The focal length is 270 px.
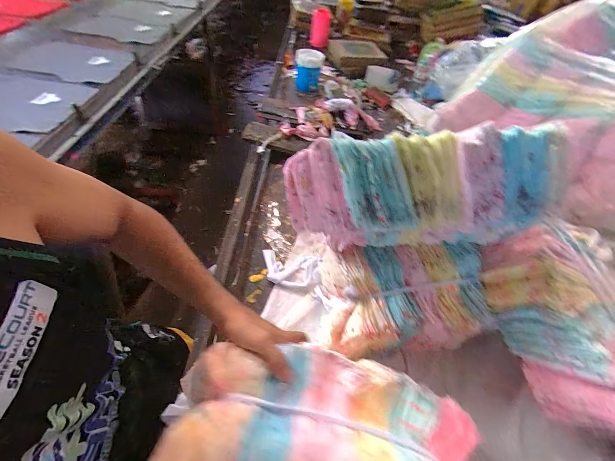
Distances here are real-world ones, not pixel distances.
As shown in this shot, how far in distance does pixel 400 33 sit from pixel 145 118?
76.28 inches

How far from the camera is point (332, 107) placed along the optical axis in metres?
1.06

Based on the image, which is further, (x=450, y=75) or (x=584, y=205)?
(x=450, y=75)

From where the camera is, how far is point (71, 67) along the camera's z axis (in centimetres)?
111.9

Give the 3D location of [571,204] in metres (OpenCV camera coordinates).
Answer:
(0.778, -0.076, 0.786)

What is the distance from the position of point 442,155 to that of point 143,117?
2.31 metres

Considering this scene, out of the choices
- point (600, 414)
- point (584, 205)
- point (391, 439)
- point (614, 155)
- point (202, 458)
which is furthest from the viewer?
point (584, 205)

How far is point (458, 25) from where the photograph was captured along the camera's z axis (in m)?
1.40

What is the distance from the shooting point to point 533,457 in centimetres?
45.9

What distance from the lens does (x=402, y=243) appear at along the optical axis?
1.600ft

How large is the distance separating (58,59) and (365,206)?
1.49m

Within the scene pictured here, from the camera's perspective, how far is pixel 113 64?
1154 millimetres

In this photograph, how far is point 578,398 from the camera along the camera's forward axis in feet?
1.31

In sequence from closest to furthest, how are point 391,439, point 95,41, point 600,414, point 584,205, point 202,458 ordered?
point 202,458, point 391,439, point 600,414, point 584,205, point 95,41

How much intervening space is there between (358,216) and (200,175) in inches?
80.41

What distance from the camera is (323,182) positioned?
37.5 cm

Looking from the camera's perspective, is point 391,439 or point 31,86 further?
point 31,86

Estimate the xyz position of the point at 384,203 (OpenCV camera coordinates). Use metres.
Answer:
(0.105, -0.037, 0.361)

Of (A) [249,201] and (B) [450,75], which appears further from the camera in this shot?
(B) [450,75]

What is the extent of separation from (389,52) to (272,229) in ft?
5.22

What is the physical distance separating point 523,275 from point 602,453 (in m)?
0.33

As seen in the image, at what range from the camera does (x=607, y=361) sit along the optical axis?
1.236 ft

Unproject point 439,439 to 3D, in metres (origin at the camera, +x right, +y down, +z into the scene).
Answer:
(0.184, 0.293, 0.373)
